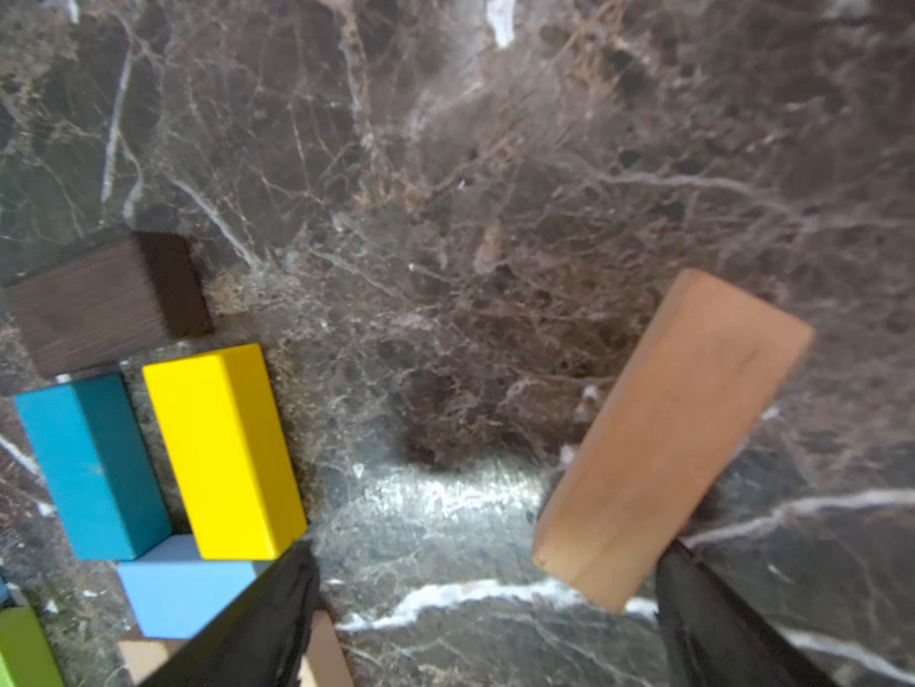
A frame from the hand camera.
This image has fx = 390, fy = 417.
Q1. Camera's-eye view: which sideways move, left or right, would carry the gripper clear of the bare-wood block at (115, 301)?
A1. right

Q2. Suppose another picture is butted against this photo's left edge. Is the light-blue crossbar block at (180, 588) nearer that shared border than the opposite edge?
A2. yes

